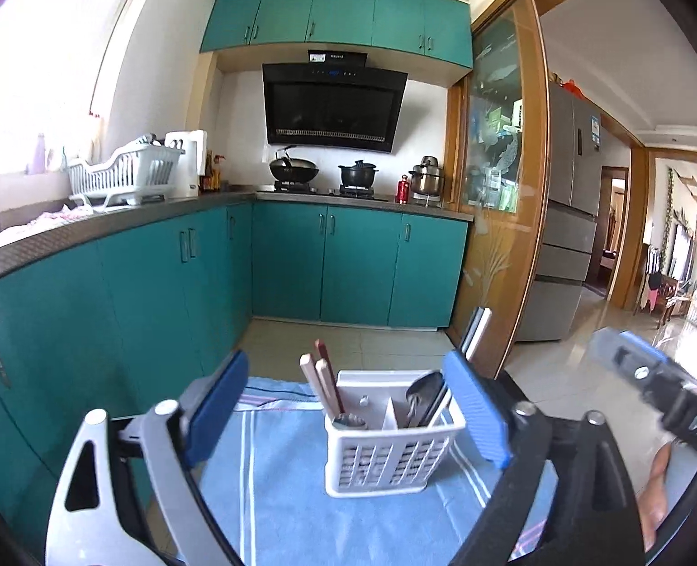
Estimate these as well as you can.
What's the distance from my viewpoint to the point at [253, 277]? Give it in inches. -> It's about 62.8 inches away.
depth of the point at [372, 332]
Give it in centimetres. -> Roughly 170.7 centimetres from the viewpoint.
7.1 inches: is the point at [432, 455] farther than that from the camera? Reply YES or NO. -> YES
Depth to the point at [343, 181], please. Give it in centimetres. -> It's 167.0 centimetres away.
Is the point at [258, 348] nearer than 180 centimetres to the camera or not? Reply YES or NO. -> YES
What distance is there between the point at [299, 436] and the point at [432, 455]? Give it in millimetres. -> Best guess: 211 millimetres.
